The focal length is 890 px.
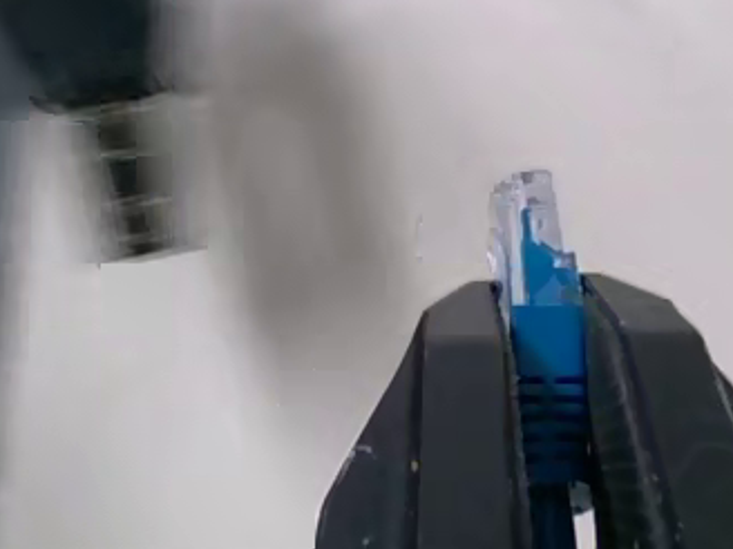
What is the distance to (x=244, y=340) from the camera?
0.240m

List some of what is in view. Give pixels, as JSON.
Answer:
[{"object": "blue Ethernet cable", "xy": [535, 277]}]

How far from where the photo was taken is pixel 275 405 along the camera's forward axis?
0.224 metres

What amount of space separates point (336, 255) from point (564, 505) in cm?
16.7

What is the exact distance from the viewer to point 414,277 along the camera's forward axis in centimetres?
23.0

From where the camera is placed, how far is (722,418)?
68 mm

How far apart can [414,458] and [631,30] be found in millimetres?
216

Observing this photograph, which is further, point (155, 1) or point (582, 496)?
point (155, 1)

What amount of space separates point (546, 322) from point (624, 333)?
1.2 cm

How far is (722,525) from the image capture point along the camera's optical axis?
0.060 metres

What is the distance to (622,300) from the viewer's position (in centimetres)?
8.5

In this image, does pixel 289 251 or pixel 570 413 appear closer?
pixel 570 413

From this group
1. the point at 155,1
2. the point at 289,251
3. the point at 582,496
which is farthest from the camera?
the point at 289,251

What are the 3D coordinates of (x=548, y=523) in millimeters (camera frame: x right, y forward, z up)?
(17, 82, -23)

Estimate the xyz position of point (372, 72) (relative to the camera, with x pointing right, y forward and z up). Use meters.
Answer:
(0.002, 0.285, 0.066)

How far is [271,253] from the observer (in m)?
0.255

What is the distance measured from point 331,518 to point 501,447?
14mm

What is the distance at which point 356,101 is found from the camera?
0.280 meters
